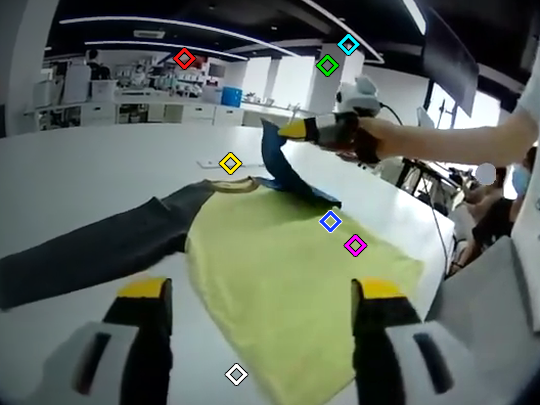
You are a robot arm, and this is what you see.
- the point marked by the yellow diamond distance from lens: 0.60 metres
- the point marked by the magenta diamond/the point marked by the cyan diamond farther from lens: The point marked by the cyan diamond
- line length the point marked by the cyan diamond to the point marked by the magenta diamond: 4.87 metres
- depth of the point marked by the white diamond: 0.15 metres
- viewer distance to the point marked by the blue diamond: 0.43 metres
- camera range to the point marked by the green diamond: 3.98 metres
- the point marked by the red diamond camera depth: 5.29 metres
